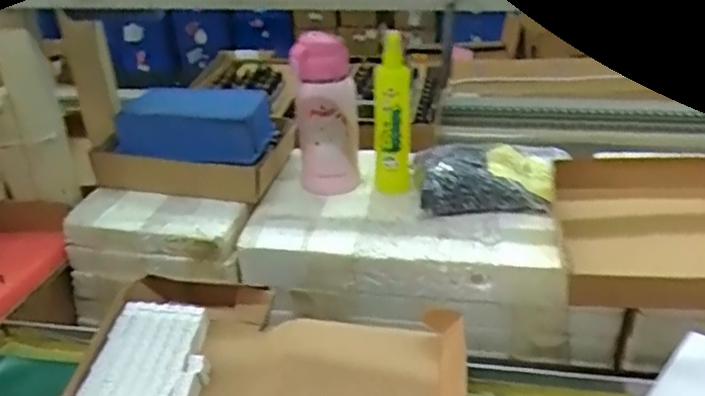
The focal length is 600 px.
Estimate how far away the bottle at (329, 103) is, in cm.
80.2
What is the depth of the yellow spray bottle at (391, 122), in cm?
80.0
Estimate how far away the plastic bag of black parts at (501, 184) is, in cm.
79.3
